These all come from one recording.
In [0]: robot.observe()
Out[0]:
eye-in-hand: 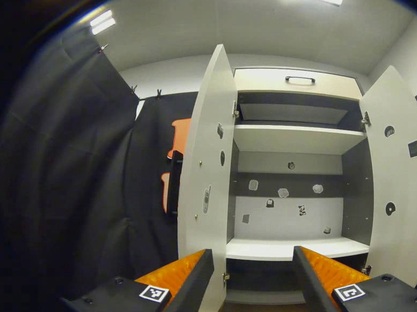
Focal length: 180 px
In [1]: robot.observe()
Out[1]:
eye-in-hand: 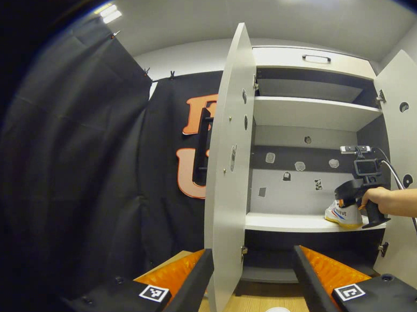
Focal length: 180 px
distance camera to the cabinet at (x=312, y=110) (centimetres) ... 51.9
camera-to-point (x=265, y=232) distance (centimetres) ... 61.8
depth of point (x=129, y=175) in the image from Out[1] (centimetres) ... 83.0
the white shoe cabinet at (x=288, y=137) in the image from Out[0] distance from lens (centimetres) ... 56.3
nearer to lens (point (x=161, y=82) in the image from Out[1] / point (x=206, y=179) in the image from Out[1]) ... point (x=206, y=179) in the image from Out[1]
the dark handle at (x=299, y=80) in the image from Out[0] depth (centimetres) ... 51.2
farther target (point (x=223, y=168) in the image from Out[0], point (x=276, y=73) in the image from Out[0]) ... point (x=276, y=73) in the image from Out[0]
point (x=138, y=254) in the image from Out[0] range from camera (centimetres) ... 77.3
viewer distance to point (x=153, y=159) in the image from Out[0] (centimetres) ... 99.1
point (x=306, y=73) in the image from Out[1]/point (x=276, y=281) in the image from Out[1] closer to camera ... point (x=276, y=281) in the image from Out[1]
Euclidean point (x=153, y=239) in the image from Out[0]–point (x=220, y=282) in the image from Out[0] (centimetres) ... 65.5
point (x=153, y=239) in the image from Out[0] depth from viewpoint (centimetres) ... 87.3
